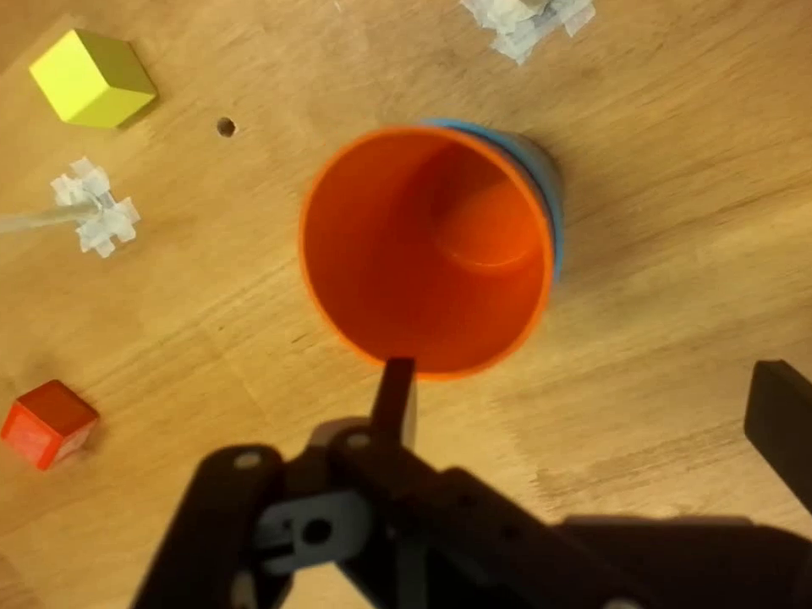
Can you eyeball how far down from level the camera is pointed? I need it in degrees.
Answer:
61
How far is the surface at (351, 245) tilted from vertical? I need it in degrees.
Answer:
7
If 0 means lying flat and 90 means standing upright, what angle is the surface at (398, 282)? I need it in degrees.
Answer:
85
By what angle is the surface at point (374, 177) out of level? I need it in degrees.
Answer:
82
